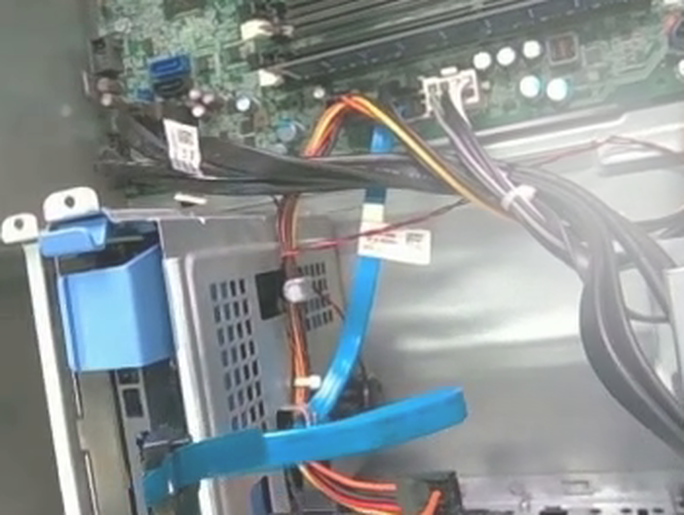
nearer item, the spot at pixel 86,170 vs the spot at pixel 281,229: the spot at pixel 281,229
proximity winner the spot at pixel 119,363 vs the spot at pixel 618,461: the spot at pixel 119,363
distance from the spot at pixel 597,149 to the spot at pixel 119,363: 7.7 in
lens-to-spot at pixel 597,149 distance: 11.7 in
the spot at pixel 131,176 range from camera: 11.9 in
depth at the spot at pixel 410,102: 11.6 in
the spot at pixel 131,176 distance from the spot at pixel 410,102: 4.4 in
